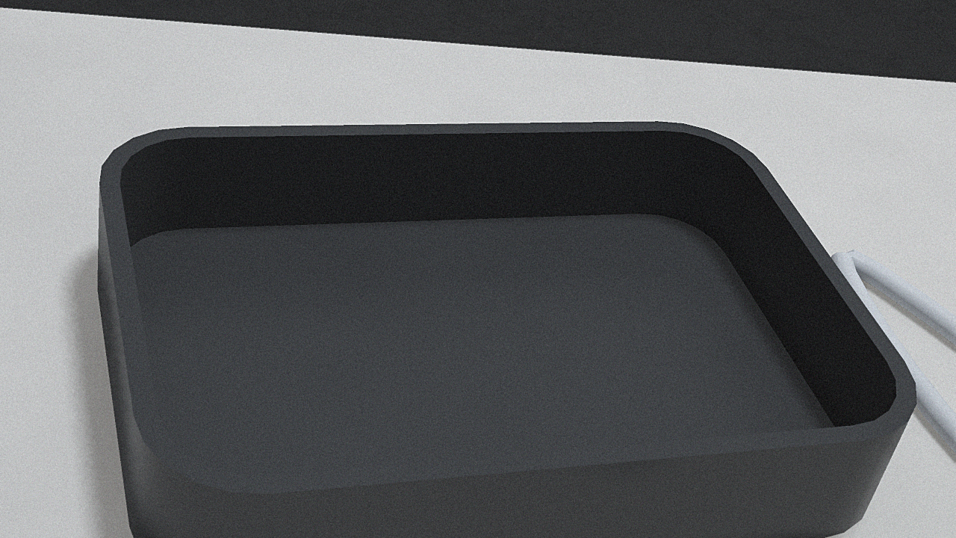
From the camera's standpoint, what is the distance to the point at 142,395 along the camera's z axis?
0.844 ft

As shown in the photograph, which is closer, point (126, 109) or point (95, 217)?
point (95, 217)

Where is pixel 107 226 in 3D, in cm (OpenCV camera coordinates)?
(-7.2, -0.8, 29.2)

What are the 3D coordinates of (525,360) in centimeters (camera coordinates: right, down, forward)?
(1.0, 1.9, 31.9)

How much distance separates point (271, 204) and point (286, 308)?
2.9 centimetres

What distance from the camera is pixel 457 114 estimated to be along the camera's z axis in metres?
0.40

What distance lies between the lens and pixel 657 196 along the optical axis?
36.7cm

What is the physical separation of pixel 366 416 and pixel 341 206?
63mm

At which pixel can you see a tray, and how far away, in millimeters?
[482, 337], 322 millimeters

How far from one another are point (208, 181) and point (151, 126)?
4.8cm

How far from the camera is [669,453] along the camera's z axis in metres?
0.27

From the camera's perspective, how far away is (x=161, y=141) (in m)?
0.32

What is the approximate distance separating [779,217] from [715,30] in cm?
195.9

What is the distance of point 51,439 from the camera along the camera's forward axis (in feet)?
0.93

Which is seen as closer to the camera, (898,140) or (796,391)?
(796,391)

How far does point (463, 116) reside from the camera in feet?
1.30

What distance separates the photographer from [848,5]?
2388 mm

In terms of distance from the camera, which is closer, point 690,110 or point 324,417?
point 324,417
